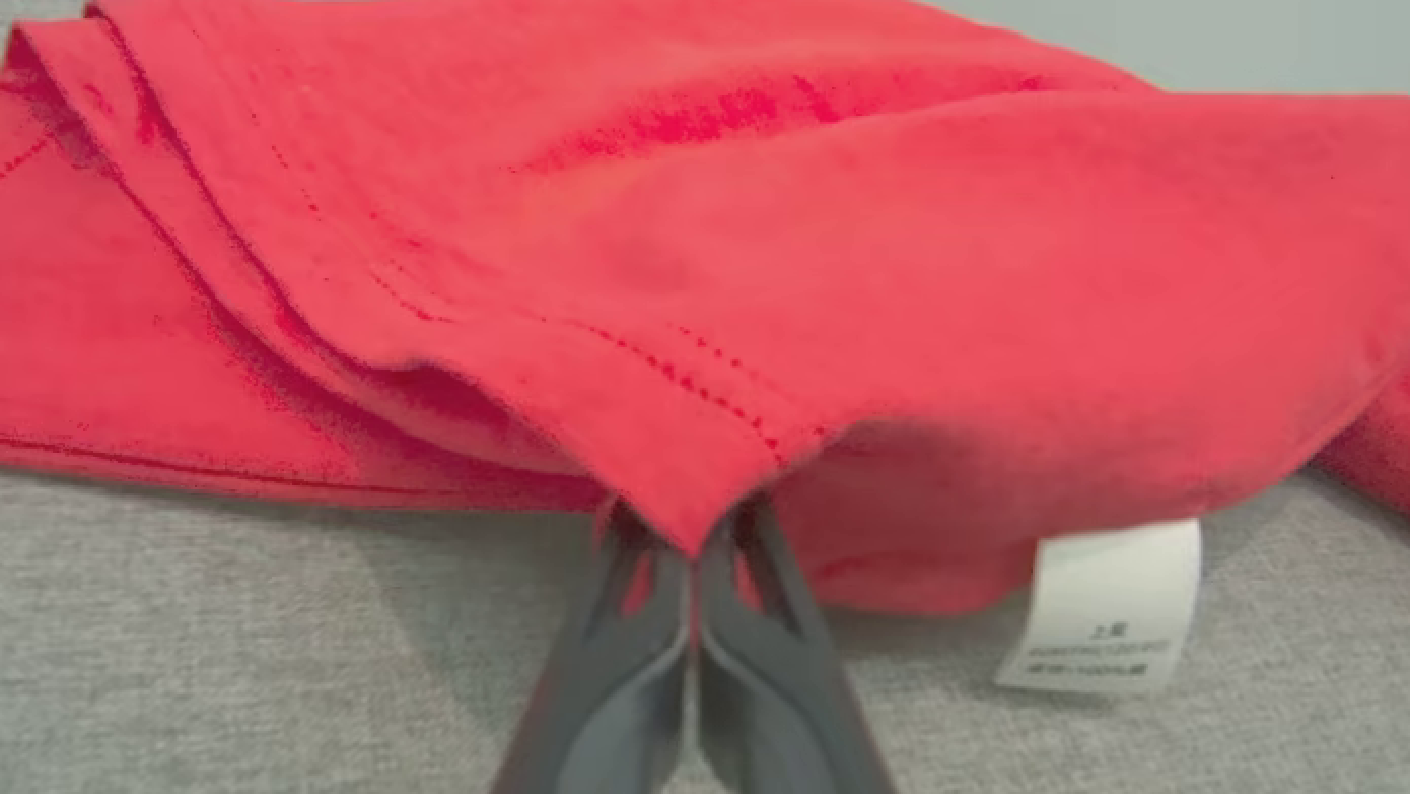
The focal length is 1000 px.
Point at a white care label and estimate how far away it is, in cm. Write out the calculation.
Pixel: (1108, 610)
Opposite edges: (1027, 607), (1195, 607)
Size in the image = 1195 - 1027 = 168 px
Physical size ~ 2.4 cm
Depth = focal length * physical size / size in the image = 1000 * 2.4 / 168 = 14.3 cm
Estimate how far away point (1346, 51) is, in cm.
81.8
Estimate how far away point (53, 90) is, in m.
0.163
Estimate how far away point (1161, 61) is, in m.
0.787
